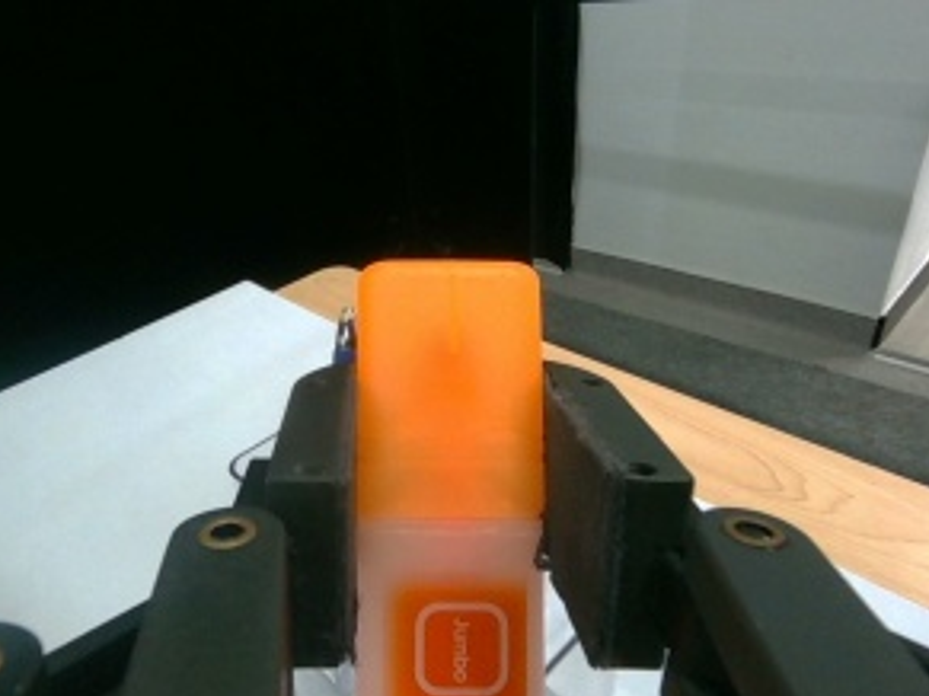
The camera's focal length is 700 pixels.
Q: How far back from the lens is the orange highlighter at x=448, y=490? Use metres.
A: 0.091 m
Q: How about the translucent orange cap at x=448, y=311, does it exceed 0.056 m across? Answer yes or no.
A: No
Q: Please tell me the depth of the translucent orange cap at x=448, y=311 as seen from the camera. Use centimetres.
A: 9.4 cm
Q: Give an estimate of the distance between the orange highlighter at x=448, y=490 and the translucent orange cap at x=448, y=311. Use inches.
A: 0.9 in
